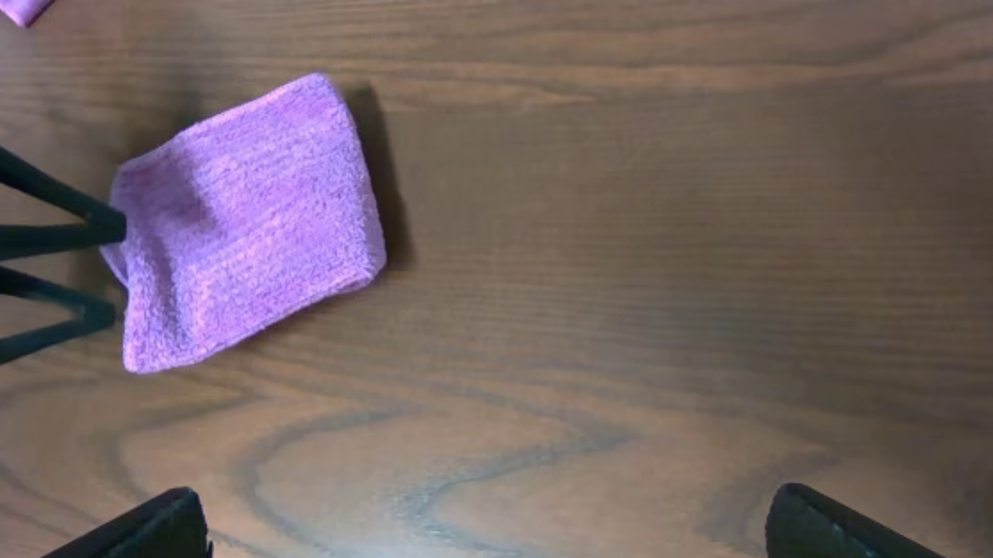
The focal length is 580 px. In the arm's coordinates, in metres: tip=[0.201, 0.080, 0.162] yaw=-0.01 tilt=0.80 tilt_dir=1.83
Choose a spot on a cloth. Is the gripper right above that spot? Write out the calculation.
Cloth: at (246, 204)
Going straight down, the gripper lands at: (584, 526)
Offset right in the picture ~ -0.166 m
Offset up in the picture ~ 0.161 m
Picture right, in the arm's axes = (cos(yaw), sin(yaw)) = (cos(-0.01), sin(-0.01)) = (1.000, -0.010)
Picture up, in the arm's axes = (-sin(yaw), cos(yaw)) = (0.010, 1.000)
Move = offset right * picture right + offset up * picture up = -0.166 * (1.000, -0.010) + 0.161 * (0.010, 1.000) = (-0.164, 0.163) m
New position = tip + move = (0.201, 0.080) + (-0.164, 0.163) = (0.037, 0.243) m
Distance to move = sqrt((-0.164)**2 + 0.163**2) = 0.231 m
Lined up (within 0.02 m)? 0.231 >= 0.02, so no
